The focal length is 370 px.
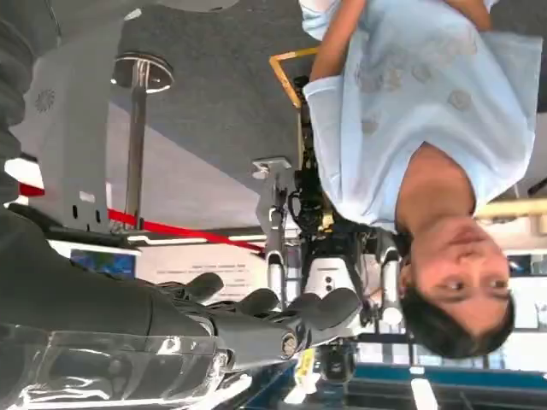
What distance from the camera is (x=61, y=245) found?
1.133m

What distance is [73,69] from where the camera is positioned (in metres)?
1.312

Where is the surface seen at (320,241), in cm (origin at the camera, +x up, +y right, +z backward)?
(-19.3, 25.1, -197.0)

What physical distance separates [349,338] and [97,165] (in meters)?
1.441

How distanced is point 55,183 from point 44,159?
120 millimetres

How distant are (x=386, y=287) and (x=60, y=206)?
4.842ft

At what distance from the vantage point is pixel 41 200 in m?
1.227

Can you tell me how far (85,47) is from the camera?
1361mm

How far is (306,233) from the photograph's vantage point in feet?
6.599

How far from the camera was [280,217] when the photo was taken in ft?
6.861

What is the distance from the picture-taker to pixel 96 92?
1.400 m

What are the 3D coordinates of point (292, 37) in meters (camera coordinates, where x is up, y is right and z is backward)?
(0.836, 0.095, -1.840)

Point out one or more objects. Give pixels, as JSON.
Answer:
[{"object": "person", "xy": [417, 102]}]

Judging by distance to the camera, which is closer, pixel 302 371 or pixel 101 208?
pixel 101 208

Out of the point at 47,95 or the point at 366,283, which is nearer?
the point at 47,95

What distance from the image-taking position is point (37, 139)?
1.295m

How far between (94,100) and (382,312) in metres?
1.598
